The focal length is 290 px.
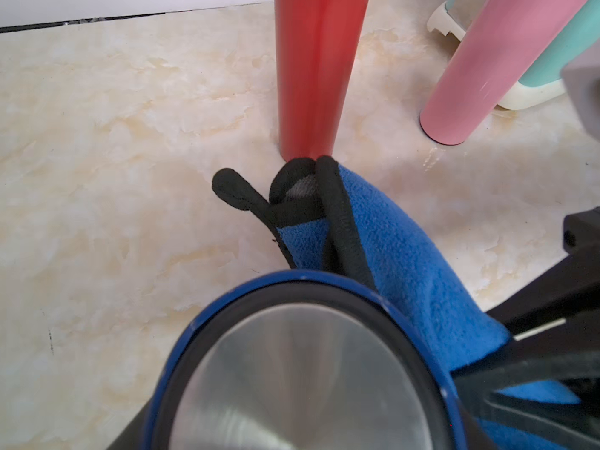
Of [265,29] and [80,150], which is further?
[265,29]

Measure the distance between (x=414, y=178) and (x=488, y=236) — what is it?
9.4cm

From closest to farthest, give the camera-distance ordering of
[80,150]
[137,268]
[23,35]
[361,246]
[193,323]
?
[193,323] < [361,246] < [137,268] < [80,150] < [23,35]

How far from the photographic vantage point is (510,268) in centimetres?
29.7

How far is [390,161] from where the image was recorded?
33.4cm

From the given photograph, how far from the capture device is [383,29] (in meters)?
0.412

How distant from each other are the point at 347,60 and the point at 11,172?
372 mm

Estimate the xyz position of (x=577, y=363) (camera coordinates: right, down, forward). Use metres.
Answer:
(0.082, 0.038, 0.087)

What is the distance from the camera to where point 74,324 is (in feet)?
0.852

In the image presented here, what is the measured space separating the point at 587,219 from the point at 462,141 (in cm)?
25.0

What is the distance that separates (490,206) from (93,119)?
472 millimetres

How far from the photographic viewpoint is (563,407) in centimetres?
10.3

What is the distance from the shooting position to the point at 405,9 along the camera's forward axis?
43.0 centimetres

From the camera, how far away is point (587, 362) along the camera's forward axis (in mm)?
86

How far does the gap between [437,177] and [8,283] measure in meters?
0.451

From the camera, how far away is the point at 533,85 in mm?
333

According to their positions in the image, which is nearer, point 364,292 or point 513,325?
point 364,292

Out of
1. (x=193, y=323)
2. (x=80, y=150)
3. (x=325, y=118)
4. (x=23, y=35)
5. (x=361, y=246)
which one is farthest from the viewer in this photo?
(x=23, y=35)

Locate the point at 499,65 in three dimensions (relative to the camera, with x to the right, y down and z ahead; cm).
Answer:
(17.5, -13.2, 24.8)

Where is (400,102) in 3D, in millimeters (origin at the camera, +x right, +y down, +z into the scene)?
(129, -149, 365)

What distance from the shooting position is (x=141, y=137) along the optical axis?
1.082 feet

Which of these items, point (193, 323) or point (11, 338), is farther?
point (11, 338)

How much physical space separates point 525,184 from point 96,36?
582 mm
